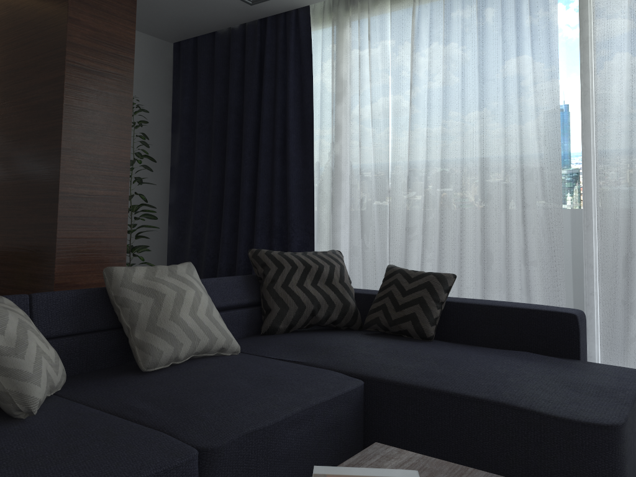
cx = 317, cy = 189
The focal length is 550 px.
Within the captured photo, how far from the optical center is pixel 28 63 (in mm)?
3351

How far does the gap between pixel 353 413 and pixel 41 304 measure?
47.0 inches

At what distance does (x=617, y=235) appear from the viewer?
9.64ft

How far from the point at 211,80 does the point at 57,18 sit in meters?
1.71

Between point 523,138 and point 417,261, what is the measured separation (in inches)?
41.0

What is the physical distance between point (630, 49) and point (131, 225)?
3379 mm

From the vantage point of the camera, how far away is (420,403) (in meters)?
1.96

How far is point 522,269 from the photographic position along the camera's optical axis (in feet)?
10.7

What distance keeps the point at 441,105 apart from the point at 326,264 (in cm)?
137

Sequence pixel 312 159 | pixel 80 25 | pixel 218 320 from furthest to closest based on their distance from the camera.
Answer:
1. pixel 312 159
2. pixel 80 25
3. pixel 218 320

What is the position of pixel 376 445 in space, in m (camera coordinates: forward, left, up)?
(1.31, -0.14, -0.61)

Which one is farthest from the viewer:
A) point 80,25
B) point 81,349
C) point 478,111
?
point 478,111

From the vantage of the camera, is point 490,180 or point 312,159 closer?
point 490,180

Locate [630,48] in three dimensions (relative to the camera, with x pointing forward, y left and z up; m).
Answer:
(2.89, -1.64, 0.74)

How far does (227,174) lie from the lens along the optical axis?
4522 mm

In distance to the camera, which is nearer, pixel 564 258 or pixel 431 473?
pixel 431 473

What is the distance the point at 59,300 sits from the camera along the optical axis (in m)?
2.05

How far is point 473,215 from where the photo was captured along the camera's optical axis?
3458mm

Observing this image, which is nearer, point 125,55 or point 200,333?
point 200,333

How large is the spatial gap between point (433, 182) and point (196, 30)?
250 centimetres

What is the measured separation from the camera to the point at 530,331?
8.40 ft

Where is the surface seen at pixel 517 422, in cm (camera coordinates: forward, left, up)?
(177, -64, -75)

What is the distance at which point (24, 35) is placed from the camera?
3407 millimetres
